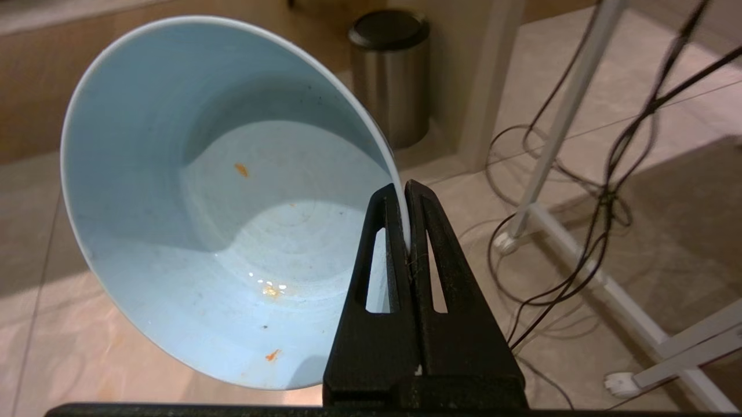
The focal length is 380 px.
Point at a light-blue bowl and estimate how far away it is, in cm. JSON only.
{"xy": [228, 164], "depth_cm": 15.9}
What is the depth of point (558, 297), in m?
0.775
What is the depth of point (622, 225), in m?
0.896
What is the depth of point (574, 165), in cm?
100.9
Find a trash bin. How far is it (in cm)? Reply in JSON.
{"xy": [387, 35], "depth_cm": 89.3}
